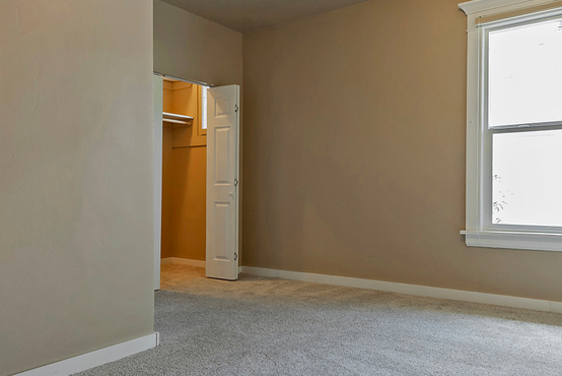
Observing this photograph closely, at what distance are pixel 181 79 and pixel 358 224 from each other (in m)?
2.32

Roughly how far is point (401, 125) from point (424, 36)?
82cm

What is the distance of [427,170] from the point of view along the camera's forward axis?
454 cm

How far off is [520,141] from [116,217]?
316 cm

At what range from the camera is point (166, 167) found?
6.76 metres

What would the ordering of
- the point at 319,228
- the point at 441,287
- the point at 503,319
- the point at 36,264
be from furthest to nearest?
the point at 319,228
the point at 441,287
the point at 503,319
the point at 36,264

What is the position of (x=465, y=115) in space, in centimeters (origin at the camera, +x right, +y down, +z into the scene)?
(158, -62, 431)

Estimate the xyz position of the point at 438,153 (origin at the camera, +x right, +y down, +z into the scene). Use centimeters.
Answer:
(141, -30, 447)

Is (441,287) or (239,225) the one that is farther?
(239,225)

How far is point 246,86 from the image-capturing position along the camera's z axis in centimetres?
592

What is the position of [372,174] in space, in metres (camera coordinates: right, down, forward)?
(0.89, -0.13, 4.90)

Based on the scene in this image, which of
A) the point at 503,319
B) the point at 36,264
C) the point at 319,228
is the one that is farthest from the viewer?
the point at 319,228

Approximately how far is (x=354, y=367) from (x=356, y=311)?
129 cm

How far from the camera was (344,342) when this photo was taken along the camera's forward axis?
3.15 m

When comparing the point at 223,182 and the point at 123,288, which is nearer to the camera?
the point at 123,288

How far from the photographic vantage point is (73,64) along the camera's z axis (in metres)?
2.72

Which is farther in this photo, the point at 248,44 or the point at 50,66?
the point at 248,44

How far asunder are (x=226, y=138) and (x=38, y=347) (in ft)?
11.0

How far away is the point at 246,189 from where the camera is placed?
592 cm

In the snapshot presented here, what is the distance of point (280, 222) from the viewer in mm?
5619

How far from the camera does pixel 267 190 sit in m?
5.73

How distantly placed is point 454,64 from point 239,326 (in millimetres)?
2844

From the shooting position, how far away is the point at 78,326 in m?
2.73
